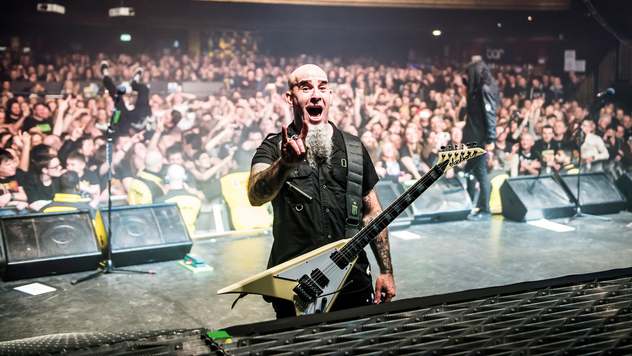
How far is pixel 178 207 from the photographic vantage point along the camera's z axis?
20.4 ft

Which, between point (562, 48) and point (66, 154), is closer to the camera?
point (66, 154)

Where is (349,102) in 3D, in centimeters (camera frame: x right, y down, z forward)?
(53, -120, 807)

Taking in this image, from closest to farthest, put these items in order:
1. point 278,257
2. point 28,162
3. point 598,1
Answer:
point 278,257, point 28,162, point 598,1

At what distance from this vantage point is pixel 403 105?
27.4 feet

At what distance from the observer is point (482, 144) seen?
8.57 meters

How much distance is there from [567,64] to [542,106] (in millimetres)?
904

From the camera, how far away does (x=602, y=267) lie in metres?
5.39

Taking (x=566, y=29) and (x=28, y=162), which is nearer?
(x=28, y=162)

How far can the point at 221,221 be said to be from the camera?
7285 millimetres

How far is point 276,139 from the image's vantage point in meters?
2.36

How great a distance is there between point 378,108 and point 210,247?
11.6 ft

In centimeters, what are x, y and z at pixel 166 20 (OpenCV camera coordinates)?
(-208, -218, 708)

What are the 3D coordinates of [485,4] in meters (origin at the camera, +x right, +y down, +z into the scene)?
(2.90, -2.97, 8.73)

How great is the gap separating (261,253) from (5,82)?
384 cm

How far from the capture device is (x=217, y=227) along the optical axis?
725 cm

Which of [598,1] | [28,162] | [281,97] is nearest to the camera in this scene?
[28,162]

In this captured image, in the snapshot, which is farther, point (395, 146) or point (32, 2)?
point (395, 146)

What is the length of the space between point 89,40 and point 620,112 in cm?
894

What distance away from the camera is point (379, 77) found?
8.28 m

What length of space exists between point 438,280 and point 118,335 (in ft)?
14.2

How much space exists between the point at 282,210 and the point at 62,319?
278 cm

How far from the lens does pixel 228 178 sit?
7332mm
